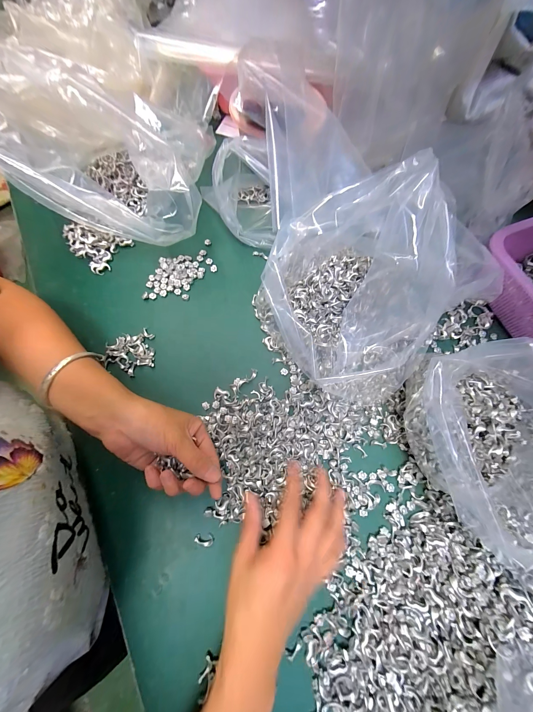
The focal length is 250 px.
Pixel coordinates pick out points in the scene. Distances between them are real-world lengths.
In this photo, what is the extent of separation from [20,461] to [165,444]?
97 millimetres

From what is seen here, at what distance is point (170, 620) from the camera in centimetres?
24.6

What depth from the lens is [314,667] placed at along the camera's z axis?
0.775 ft

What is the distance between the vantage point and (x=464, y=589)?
9.58 inches

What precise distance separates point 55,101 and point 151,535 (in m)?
0.629

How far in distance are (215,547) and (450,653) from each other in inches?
9.18

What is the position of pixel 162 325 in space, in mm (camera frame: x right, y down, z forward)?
(-145, -42, 353)

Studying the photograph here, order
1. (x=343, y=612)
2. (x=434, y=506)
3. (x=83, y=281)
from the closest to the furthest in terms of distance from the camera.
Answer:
1. (x=343, y=612)
2. (x=434, y=506)
3. (x=83, y=281)

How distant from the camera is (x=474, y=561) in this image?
0.247m

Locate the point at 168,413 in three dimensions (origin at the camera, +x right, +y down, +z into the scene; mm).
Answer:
(-95, 56, 245)

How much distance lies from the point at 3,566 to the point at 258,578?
17.1cm

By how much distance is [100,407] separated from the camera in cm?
22.9

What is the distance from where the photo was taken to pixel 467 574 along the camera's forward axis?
24.5 centimetres

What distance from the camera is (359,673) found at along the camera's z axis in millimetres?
232

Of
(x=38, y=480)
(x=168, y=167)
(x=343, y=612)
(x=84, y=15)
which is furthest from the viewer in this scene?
(x=84, y=15)

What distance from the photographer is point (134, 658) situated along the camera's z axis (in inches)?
9.22

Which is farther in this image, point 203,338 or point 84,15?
point 84,15

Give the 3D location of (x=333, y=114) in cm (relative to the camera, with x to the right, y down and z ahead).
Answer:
(8.6, -31.1, 32.5)

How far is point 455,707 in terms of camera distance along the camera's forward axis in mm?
207

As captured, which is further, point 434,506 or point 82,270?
point 82,270

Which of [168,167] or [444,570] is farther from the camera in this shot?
[168,167]

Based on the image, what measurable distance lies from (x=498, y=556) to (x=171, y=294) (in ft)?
1.567
